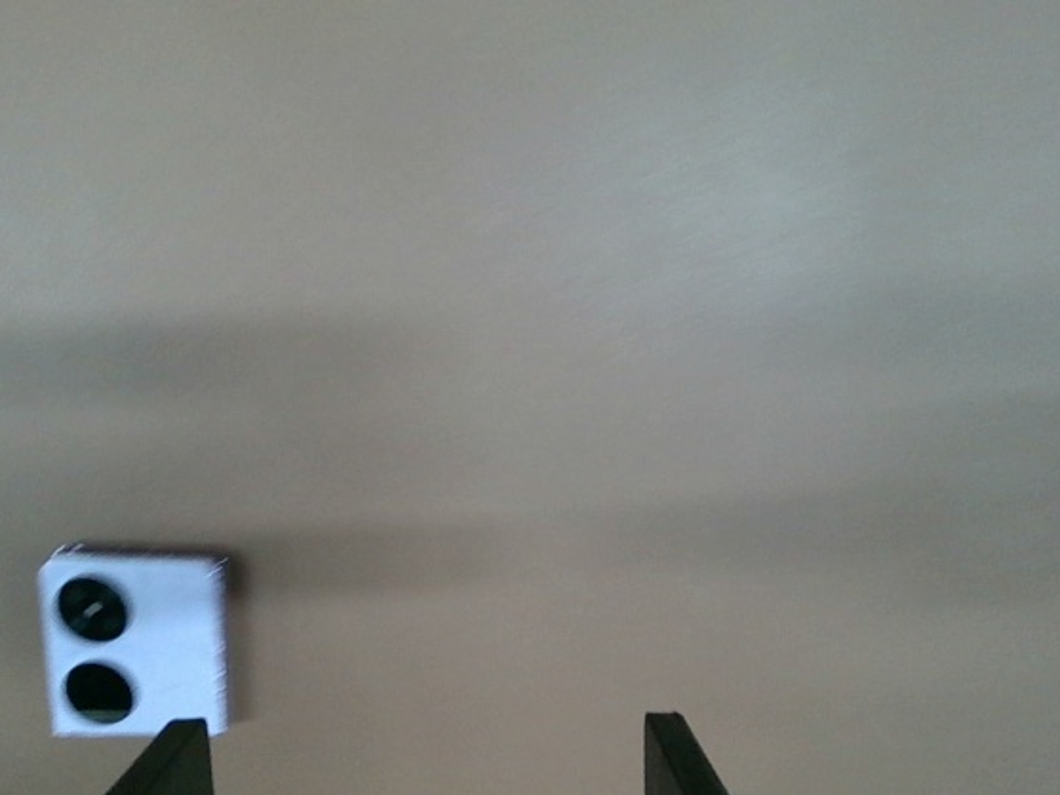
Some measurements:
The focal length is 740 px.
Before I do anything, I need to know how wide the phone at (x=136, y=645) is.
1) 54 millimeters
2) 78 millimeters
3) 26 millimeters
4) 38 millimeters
2
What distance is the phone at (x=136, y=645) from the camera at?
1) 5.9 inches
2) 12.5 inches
2
